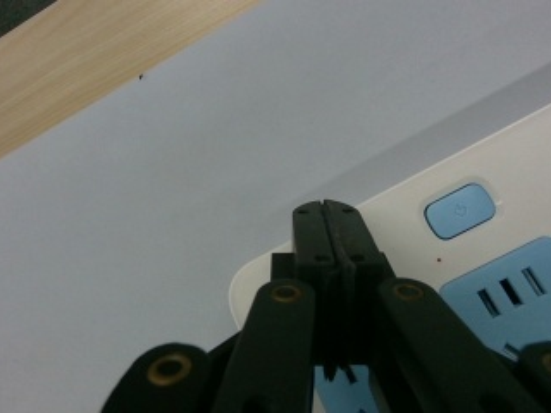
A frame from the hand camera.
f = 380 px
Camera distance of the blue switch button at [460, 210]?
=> Approx. 10.5 centimetres
